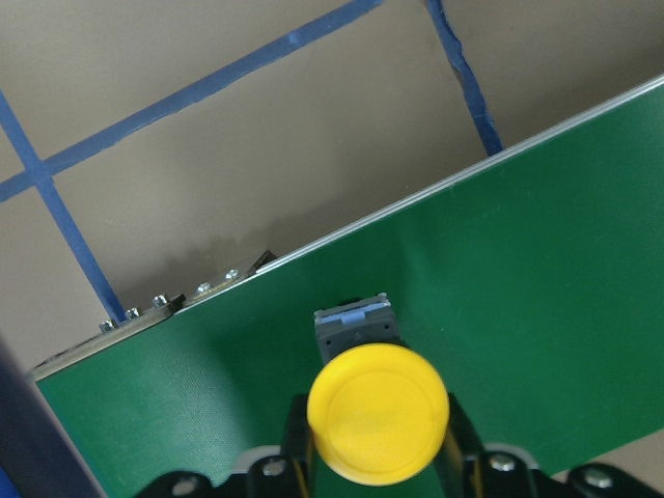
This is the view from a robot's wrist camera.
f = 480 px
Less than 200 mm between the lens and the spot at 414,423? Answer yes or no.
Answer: yes
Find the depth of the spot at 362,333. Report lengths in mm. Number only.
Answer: 166
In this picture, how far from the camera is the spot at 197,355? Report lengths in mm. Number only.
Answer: 217
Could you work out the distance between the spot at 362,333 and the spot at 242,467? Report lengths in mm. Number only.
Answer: 65
